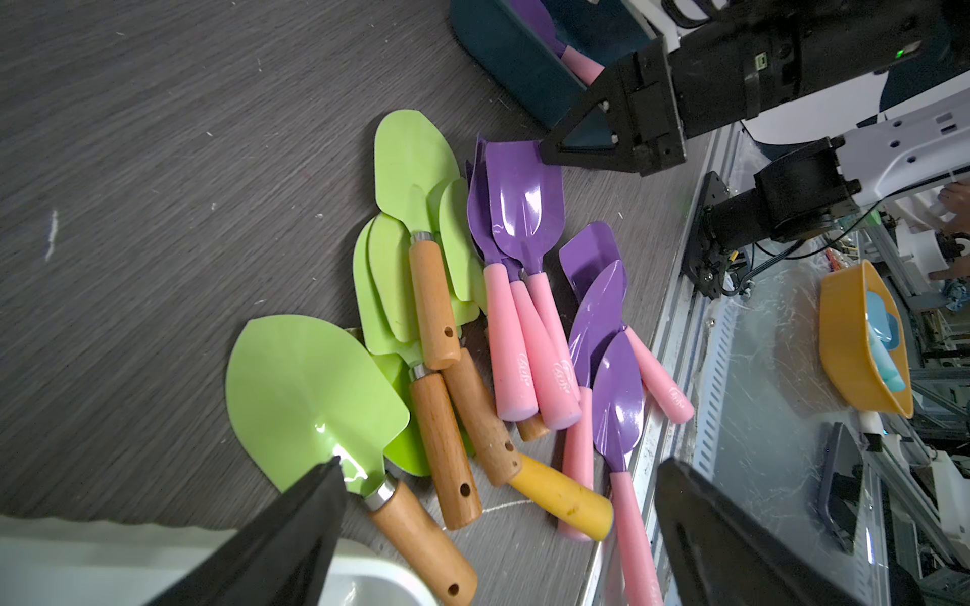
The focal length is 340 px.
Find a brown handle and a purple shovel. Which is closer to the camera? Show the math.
Brown handle: at (456, 489), depth ≈ 18.2 cm
Purple shovel: at (527, 200), depth ≈ 27.4 cm
Comparison: 18.2 < 27.4
Closer: brown handle
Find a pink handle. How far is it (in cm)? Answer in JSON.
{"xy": [678, 409], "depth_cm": 31.3}
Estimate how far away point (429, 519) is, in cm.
18.7
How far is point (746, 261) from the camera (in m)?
0.468
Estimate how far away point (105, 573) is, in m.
0.100
